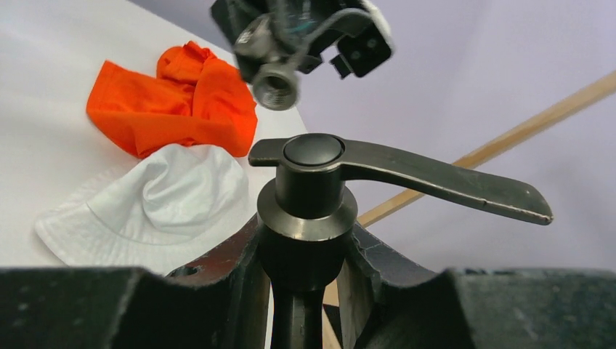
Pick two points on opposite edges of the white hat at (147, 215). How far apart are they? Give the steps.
Real size ~ 24.1 cm
Endpoints: (63, 260), (241, 167)
Apparent size = sqrt((241 - 63)**2 + (260 - 167)**2) = 201 px
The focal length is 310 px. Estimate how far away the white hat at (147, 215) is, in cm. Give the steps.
Depth = focal length * real size / apparent size = 310 * 24.1 / 201 = 37.2 cm
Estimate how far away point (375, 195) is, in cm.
78.2
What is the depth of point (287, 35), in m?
0.160
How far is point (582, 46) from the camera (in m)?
0.561
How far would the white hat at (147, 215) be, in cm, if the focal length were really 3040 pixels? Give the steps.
Depth = focal length * real size / apparent size = 3040 * 24.1 / 201 = 364.5 cm
